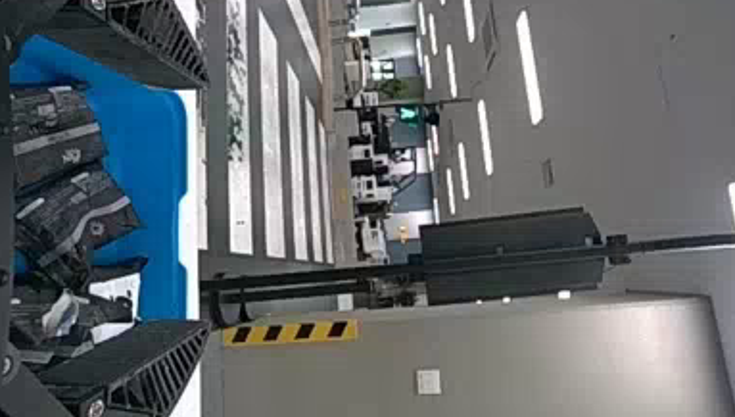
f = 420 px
Q1. Is the spot at [434, 344] further away from the camera than the spot at [557, 154]? Answer yes or no.
A1. no

Q2. Find the distance between the spot at [632, 29] and the camera. Use feet.
A2. That's 8.9 feet.

Q3. how far away is the spot at [734, 308] from the camera in this shot
Use feet.
A3. 6.8 feet or so.

Q4. If I'm looking through this camera, how far away is the spot at [277, 331]? Use feet.
A4. Around 7.9 feet.

Q5. What's the range from the camera to the spot at [519, 343]? Use feet.
A5. I'd estimate 7.5 feet.

Q6. How much distance lies between the spot at [434, 344] and the spot at [277, 331], point to point? Use feet.
A6. That's roughly 2.9 feet.

Q7. depth of the spot at [215, 250]
Use feet.
A7. About 8.1 feet from the camera.

